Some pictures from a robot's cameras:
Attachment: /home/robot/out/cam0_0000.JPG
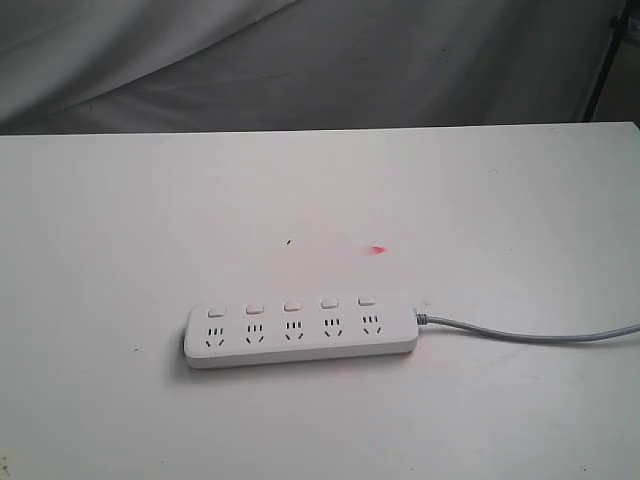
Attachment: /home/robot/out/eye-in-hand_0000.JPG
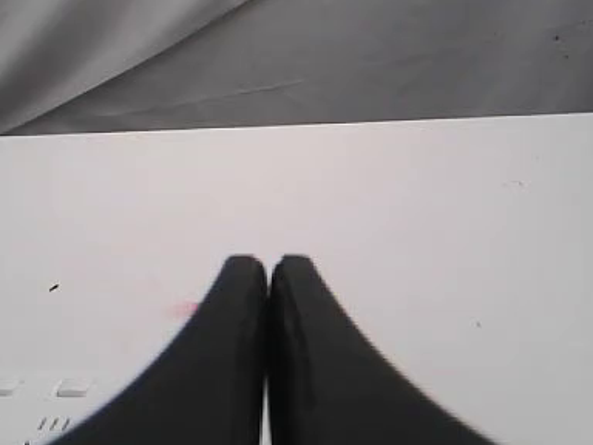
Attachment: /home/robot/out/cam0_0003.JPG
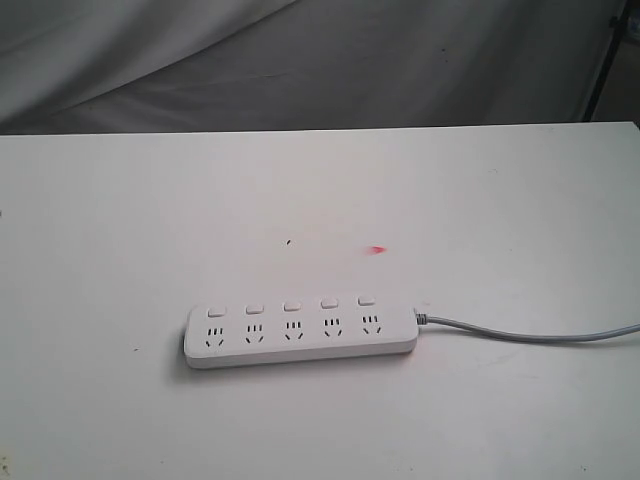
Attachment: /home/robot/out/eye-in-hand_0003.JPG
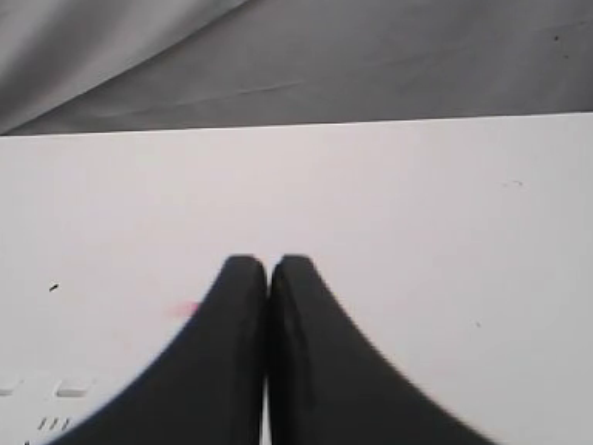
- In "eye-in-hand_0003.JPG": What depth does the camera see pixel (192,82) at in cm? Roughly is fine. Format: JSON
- {"estimate_cm": 126}
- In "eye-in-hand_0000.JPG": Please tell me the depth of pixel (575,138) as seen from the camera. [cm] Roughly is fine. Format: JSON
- {"estimate_cm": 65}
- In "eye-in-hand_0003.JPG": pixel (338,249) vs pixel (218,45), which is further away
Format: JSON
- {"estimate": "pixel (218,45)"}
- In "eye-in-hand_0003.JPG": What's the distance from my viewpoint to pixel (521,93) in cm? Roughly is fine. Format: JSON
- {"estimate_cm": 119}
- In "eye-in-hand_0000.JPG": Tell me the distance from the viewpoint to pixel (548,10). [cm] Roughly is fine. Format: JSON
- {"estimate_cm": 112}
